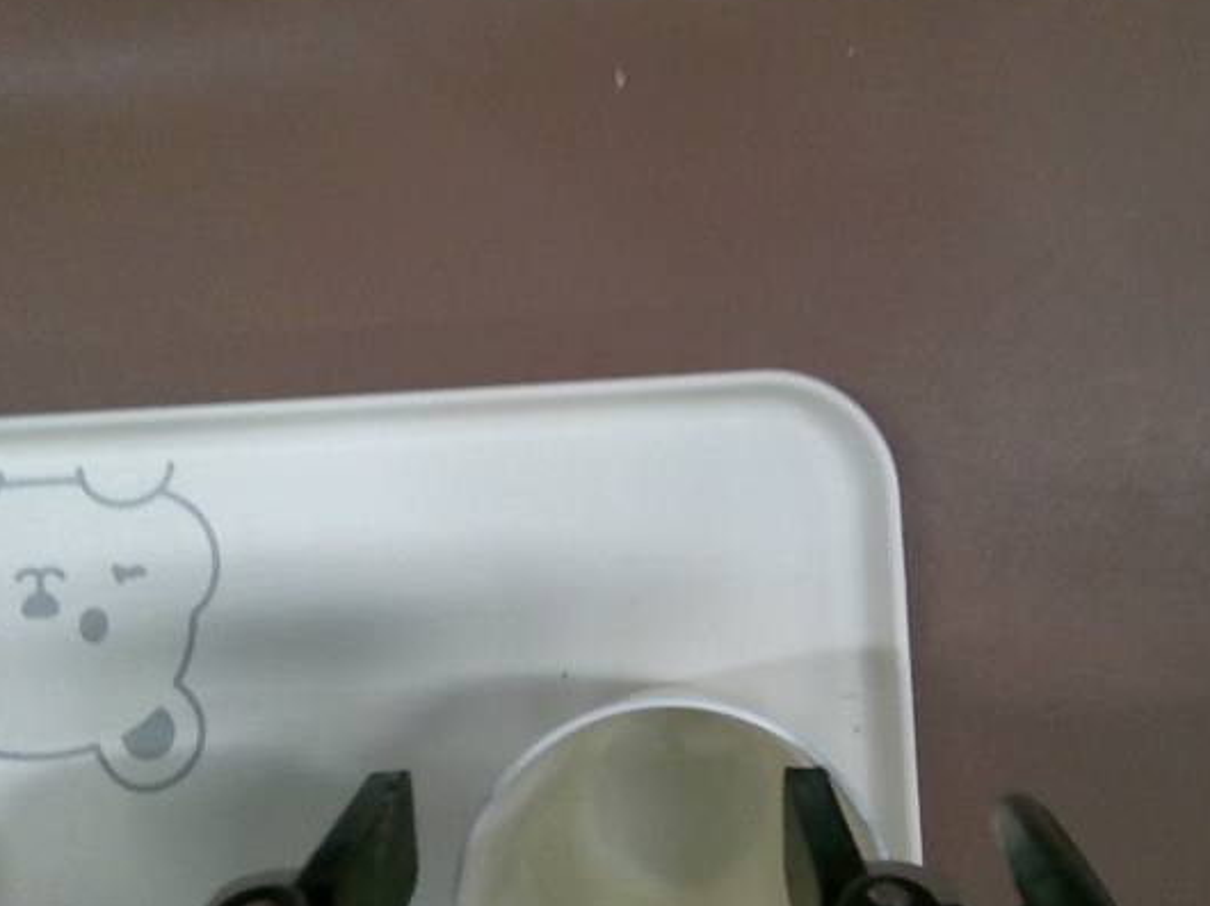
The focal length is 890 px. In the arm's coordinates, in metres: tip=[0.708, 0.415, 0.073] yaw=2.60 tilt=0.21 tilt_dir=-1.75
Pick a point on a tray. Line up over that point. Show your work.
Tray: at (220, 612)
Going straight down, the gripper lands at: (628, 735)
Offset right in the image ≈ -0.112 m
Offset up in the image ≈ 0.032 m
Image right, in the arm's axes = (cos(yaw), sin(yaw)) = (cos(2.60), sin(2.60)) = (-0.857, 0.516)
Image up, in the arm's axes = (-sin(yaw), cos(yaw)) = (-0.516, -0.857)
Move = offset right × image right + offset up × image up = -0.112 × (-0.857, 0.516) + 0.032 × (-0.516, -0.857) = (0.079, -0.085) m
Target = tip + move = (0.708, 0.415) + (0.079, -0.085) = (0.787, 0.330) m
Length of the move = √(0.079² + (-0.085)²) = 0.116 m
Lined up to begin with (within 0.02 m)? 0.116 ≥ 0.02, so no
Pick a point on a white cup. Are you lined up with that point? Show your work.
White cup: at (619, 888)
Going straight down, the gripper lands at: (628, 735)
Offset right in the image ≈ -0.003 m
Offset up in the image ≈ -0.038 m
Image right, in the arm's axes = (cos(yaw), sin(yaw)) = (cos(2.60), sin(2.60)) = (-0.857, 0.516)
Image up, in the arm's axes = (-sin(yaw), cos(yaw)) = (-0.516, -0.857)
Move = offset right × image right + offset up × image up = -0.003 × (-0.857, 0.516) + (-0.038) × (-0.516, -0.857) = (0.022, 0.031) m
Target = tip + move = (0.708, 0.415) + (0.022, 0.031) = (0.730, 0.446) m
Length of the move = √(0.022² + 0.031²) = 0.038 m
Lined up (within 0.02 m)? 0.038 ≥ 0.02, so no
